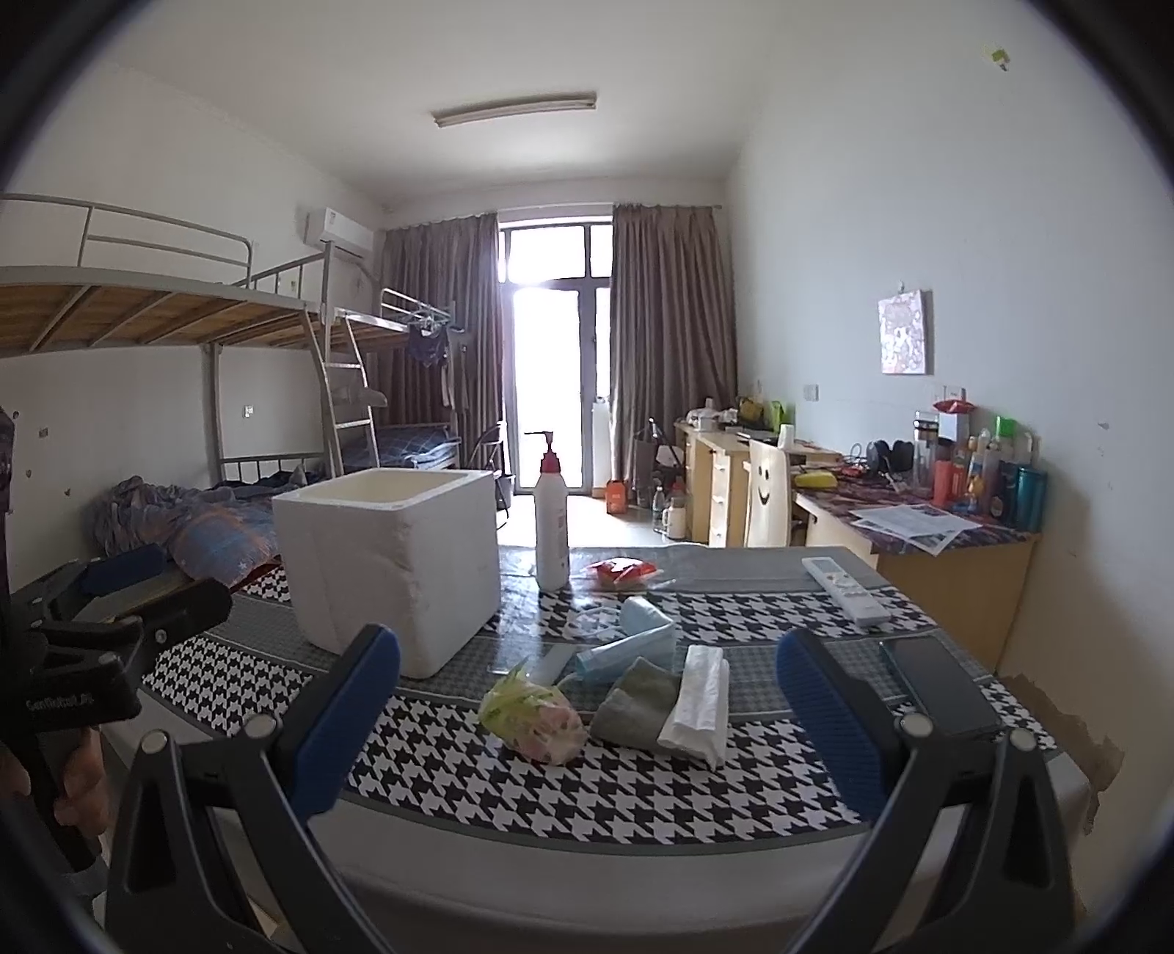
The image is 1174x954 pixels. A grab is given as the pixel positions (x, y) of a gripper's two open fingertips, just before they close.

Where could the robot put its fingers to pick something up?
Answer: [[496, 754], [577, 707]]

